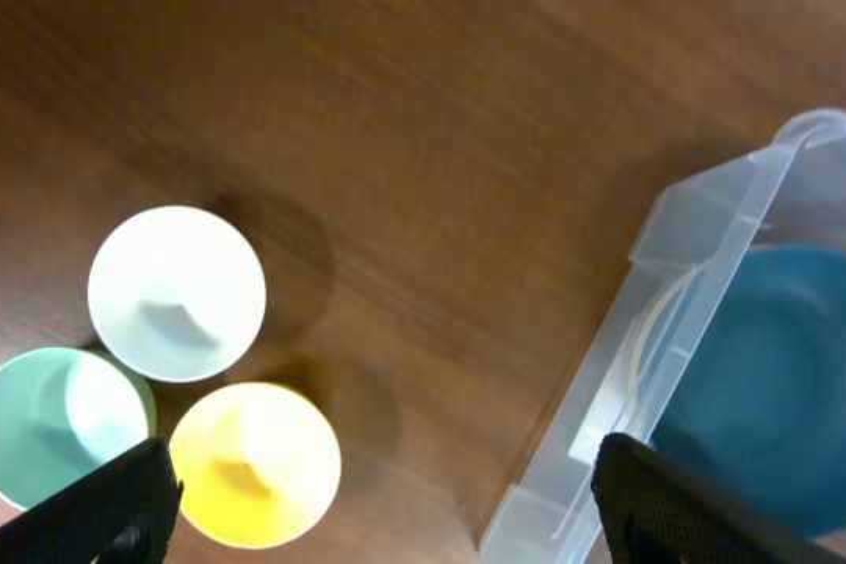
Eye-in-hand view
- Which way should the camera turn, left or right, for the white bowl at column 176, row 284 to leave the frame before whatever is at the centre of the current view does?
- right
- Does dragging the white bowl at column 176, row 284 rightward take it away from the middle of the image?
- no
